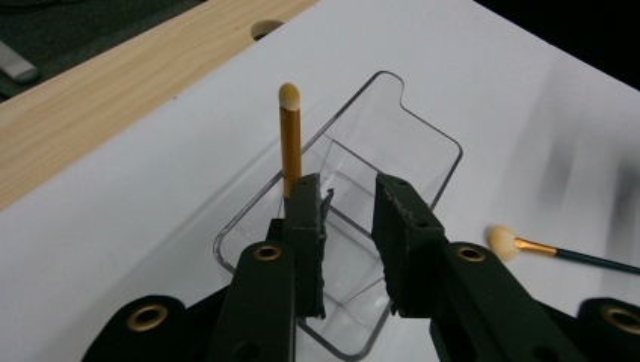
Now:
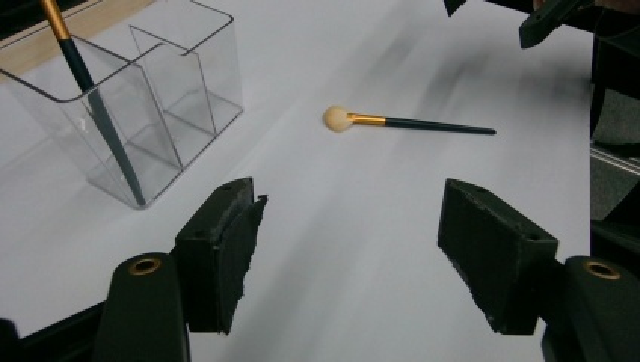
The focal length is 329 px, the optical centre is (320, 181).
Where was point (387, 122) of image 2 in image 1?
[557, 254]
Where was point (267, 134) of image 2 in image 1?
hidden
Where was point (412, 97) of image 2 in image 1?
[572, 215]
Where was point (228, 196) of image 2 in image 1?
on the gripper
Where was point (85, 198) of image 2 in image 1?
hidden
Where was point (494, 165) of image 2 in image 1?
out of view
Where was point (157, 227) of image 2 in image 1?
out of view
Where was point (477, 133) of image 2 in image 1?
out of view
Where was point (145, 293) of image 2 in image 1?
on the gripper
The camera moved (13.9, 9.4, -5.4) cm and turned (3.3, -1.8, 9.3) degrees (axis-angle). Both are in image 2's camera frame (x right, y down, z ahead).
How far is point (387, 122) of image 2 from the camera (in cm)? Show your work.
Same point in image 1: (557, 254)
Lens distortion: small
With the camera's turn undone = (557, 254) rotated by (-3.3, 1.8, -9.3) degrees = (587, 234)
Parallax in x = 587 - 387 = 200 px
Pixels from centre = 587 - 320 = 267 px
Depth = (focal length * move right - pixels from centre * move ahead) / parallax = (329 * 13.9 - 267 * (-5.4)) / 200 = (4573.1 - (-1441.8)) / 200 = 6014.9 / 200 = 30.1 cm
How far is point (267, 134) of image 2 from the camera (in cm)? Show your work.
Same point in image 1: hidden, so can't triangulate
Depth ≈ 28.4 cm
